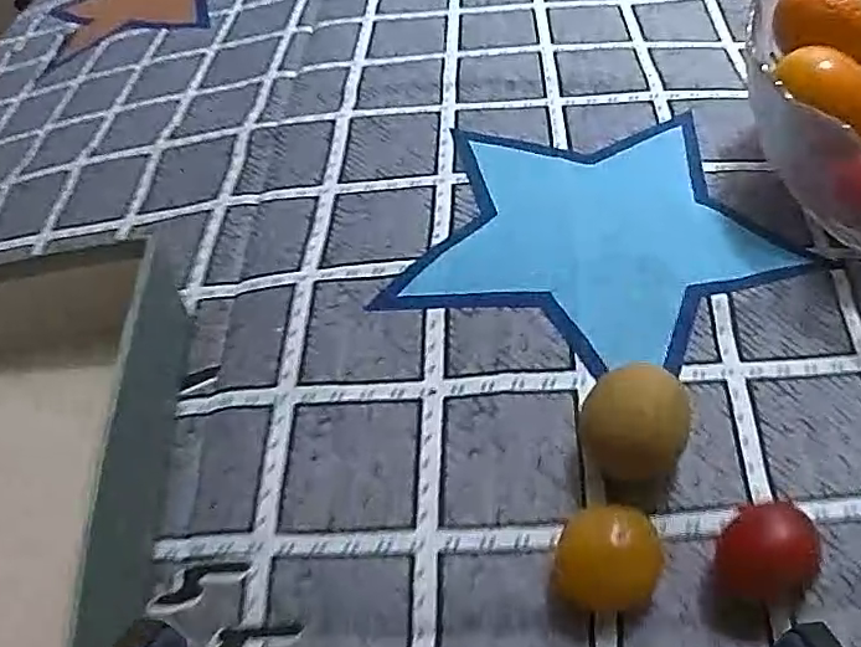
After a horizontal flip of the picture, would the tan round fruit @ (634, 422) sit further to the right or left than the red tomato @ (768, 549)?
Right
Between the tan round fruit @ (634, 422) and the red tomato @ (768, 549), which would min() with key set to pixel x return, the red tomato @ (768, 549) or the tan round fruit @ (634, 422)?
The tan round fruit
